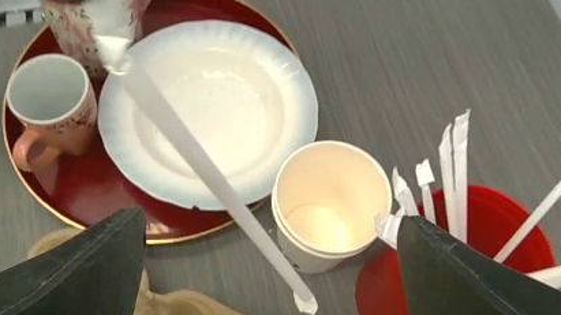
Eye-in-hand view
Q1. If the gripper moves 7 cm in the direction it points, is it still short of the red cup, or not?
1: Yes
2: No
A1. 1

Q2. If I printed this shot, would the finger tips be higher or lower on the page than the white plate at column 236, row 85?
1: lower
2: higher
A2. 1

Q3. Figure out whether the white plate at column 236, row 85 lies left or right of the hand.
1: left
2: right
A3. 1

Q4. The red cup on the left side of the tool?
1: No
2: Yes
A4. 1

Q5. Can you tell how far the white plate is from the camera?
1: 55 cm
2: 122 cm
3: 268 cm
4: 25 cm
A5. 1

